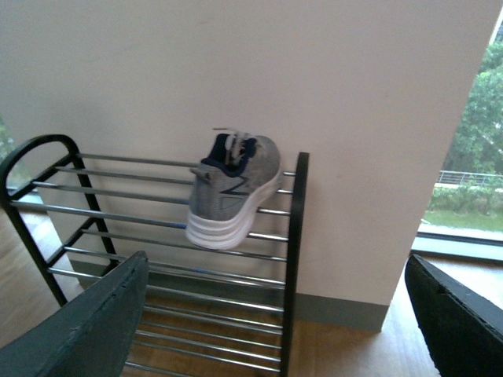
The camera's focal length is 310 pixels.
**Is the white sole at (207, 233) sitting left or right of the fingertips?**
Left.

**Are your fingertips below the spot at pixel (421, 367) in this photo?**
No.

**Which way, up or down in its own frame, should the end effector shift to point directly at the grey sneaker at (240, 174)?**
Down.

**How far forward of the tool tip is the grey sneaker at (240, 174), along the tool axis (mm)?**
327 millimeters.

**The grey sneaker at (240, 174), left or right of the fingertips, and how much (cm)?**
Left 2.6 centimeters.

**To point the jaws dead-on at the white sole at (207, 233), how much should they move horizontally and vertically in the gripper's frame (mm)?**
Left 69 millimeters, down 189 millimeters.

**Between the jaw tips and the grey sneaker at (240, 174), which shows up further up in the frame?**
The grey sneaker at (240, 174).

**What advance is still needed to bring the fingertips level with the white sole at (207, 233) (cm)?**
26.0 centimeters.

